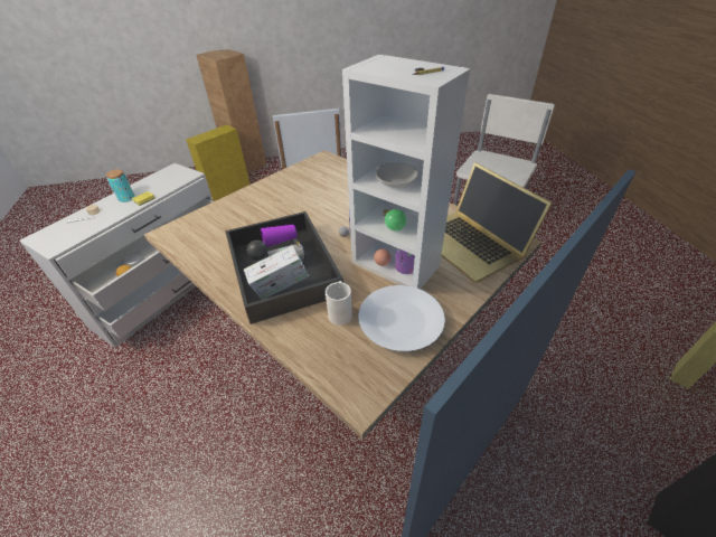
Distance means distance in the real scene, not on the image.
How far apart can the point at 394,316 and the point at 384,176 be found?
1.357ft

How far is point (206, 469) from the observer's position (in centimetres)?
166.1

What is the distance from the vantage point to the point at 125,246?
2.08 metres

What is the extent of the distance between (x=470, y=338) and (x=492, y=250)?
917mm

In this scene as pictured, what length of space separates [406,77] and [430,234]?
425 millimetres

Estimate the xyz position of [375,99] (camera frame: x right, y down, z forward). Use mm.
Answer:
(47, -460, 1046)

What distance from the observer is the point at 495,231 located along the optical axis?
4.581ft

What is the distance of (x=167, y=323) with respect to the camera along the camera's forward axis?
7.456 feet

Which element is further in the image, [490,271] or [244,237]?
[244,237]

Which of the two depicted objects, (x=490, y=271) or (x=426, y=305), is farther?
(x=490, y=271)

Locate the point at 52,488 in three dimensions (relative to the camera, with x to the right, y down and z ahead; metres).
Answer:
(-1.288, 0.926, 1.622)

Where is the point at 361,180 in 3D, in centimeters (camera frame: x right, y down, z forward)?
(1.1, -25.7, 112.6)

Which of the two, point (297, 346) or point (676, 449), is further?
point (676, 449)

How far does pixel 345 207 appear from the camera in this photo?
5.242 feet

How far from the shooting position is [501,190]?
1345 mm

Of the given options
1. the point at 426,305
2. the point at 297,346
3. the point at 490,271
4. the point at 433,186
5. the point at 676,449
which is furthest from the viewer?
the point at 676,449

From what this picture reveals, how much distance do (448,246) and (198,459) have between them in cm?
140.9

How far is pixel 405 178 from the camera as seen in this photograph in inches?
44.11

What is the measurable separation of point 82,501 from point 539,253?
2.82 m

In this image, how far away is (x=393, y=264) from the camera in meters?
1.30

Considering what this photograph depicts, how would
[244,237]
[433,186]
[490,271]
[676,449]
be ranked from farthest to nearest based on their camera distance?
[676,449]
[244,237]
[490,271]
[433,186]

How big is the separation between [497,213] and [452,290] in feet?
1.19

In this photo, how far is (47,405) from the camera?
1.90m
